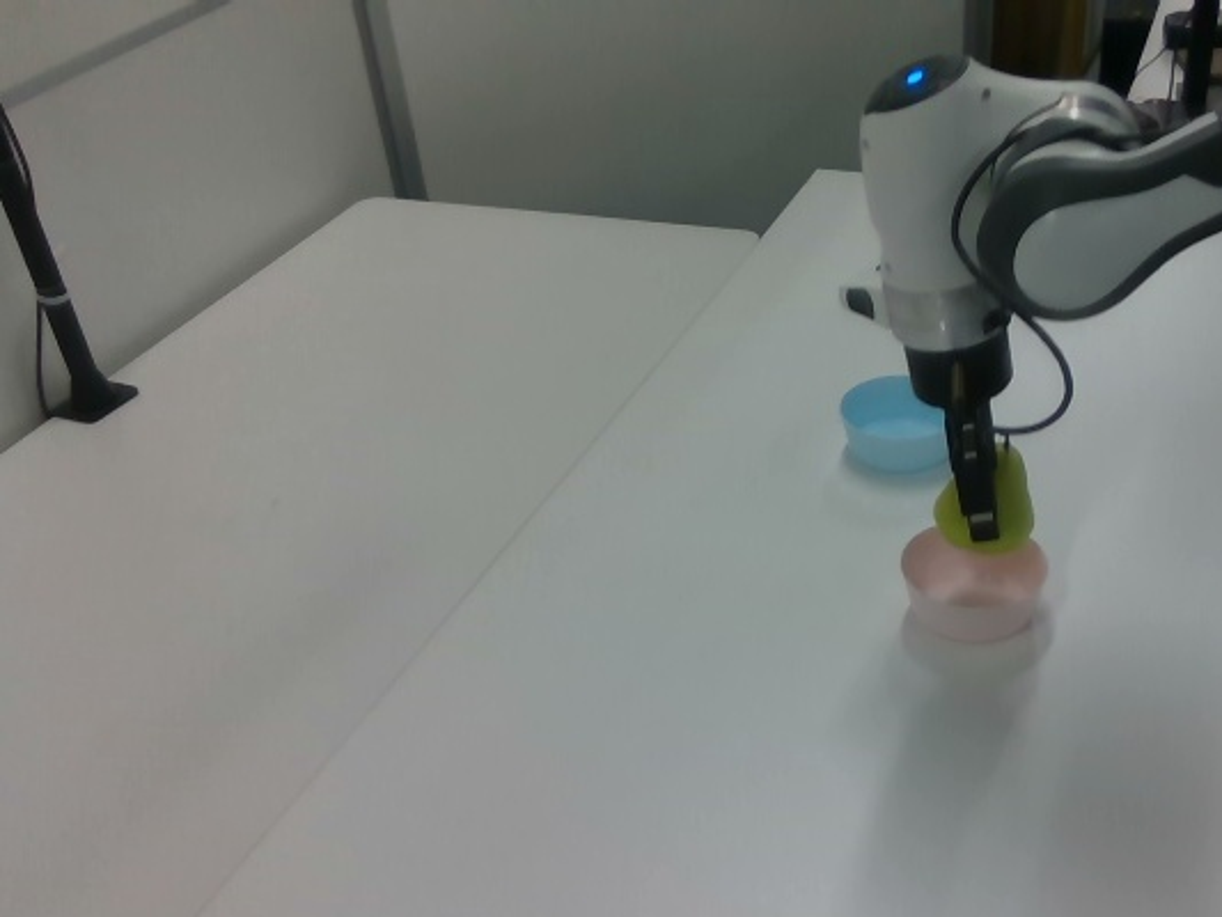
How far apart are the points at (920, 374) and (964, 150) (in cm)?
17.4
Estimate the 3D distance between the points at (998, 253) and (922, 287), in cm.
11.3
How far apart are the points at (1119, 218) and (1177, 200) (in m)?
0.03
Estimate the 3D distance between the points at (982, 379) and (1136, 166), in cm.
22.4
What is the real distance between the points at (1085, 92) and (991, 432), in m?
0.25
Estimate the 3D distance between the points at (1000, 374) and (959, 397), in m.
0.03
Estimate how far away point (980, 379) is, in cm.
98.5
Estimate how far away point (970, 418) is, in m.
1.00
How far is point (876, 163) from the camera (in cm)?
89.5
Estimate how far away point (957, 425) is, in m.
1.01
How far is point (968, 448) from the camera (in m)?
1.00
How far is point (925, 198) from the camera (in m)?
0.89
